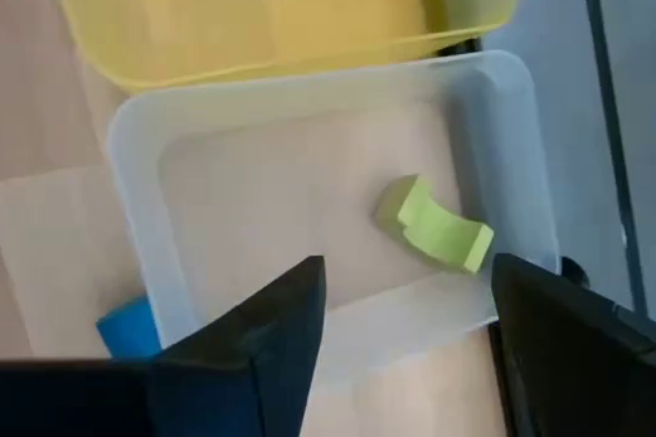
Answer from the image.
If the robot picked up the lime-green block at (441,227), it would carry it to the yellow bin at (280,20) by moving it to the left in the frame.
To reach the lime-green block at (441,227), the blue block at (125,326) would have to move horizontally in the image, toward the right.
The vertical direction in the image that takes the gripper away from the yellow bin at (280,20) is down.
